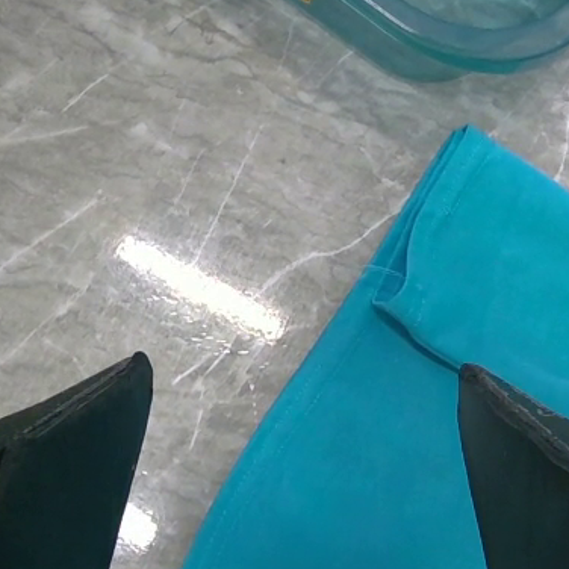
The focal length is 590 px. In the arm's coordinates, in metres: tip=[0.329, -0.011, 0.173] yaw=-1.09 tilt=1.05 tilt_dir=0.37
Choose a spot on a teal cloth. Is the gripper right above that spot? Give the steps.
Teal cloth: at (336, 554)
Where the gripper would land: (259, 389)
Offset right in the image ≈ 0.041 m
Offset up in the image ≈ -0.082 m
Image right, in the arm's axes = (cos(yaw), sin(yaw)) = (cos(-1.09), sin(-1.09)) = (0.462, -0.887)
Image up, in the arm's axes = (-sin(yaw), cos(yaw)) = (0.887, 0.462)
Move = offset right × image right + offset up × image up = 0.041 × (0.462, -0.887) + (-0.082) × (0.887, 0.462) = (-0.054, -0.074) m
Goal = tip + move = (0.329, -0.011) + (-0.054, -0.074) = (0.275, -0.085) m
Distance to move = √((-0.054)² + (-0.074)²) = 0.092 m
Lined up (within 0.02 m)? 0.092 ≥ 0.02, so no
